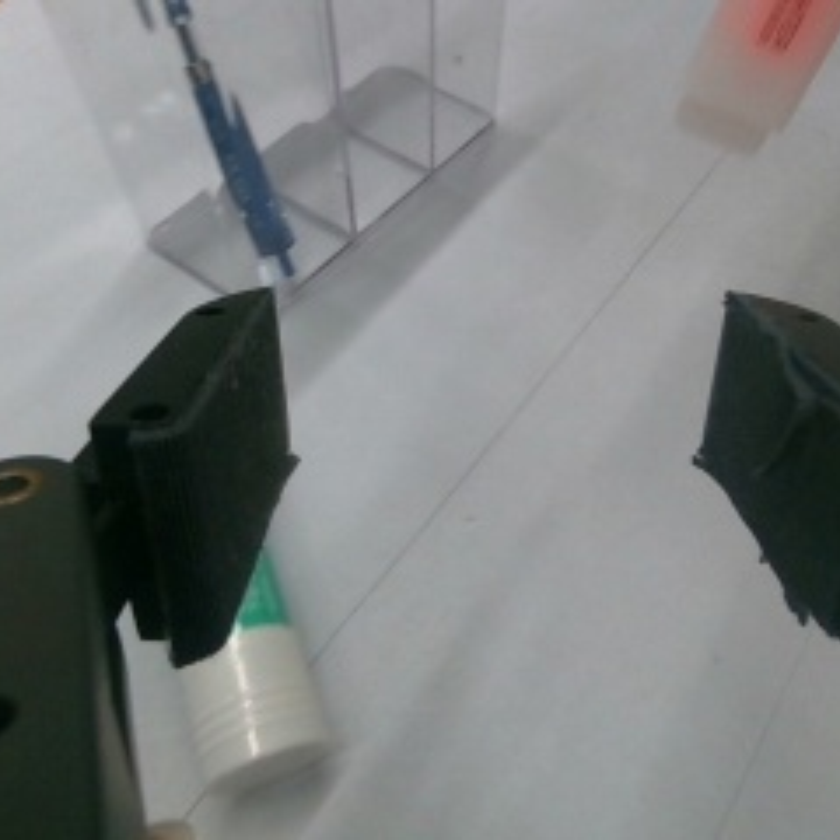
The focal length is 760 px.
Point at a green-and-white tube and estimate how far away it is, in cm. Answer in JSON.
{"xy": [250, 698], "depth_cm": 14.9}
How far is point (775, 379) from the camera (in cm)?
9.4
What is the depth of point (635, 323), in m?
0.23
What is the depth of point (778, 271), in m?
0.25
